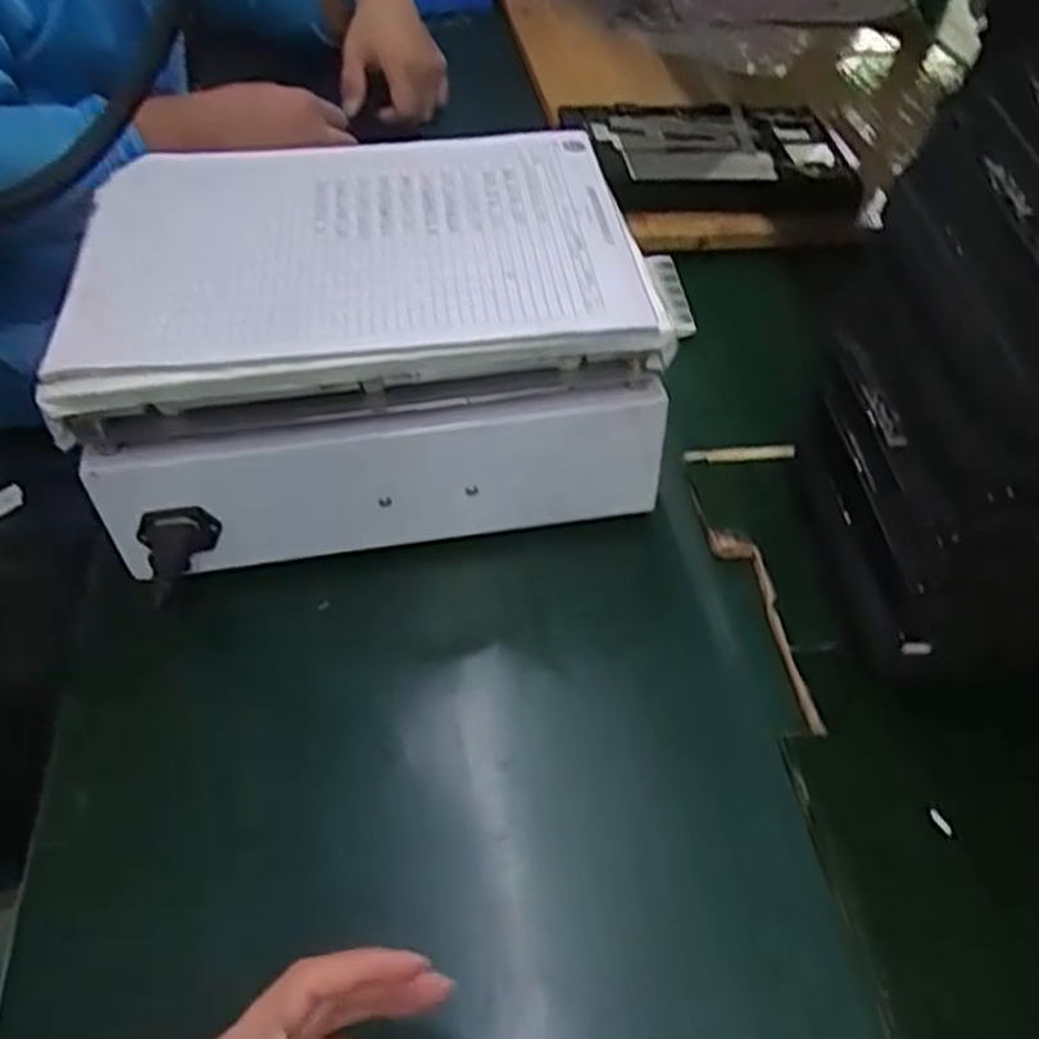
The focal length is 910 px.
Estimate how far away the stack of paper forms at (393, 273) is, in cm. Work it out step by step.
Edges: (39, 368), (659, 305)
True span ≈ 34.7 cm
Span in pixels = √((659 - 39)² + (368 - 305)²) = 623 px
Distance = focal length × true span / span in pixels = 910 × 34.7 / 623 = 50.7 cm
